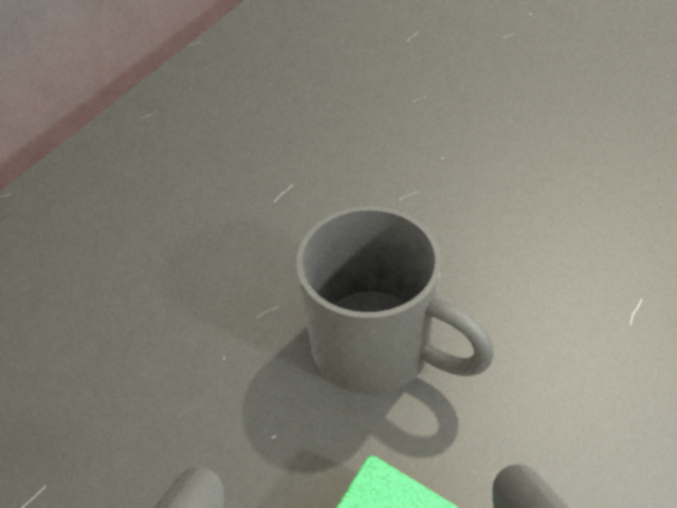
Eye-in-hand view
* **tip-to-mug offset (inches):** 0.7 to the right, then 1.9 up, then 8.2 forward
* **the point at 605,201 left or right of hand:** right
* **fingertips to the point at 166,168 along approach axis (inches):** 12.4
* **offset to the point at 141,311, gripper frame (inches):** 5.4 to the left, then 1.1 up, then 8.8 forward
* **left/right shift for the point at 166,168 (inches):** 5.9 to the left
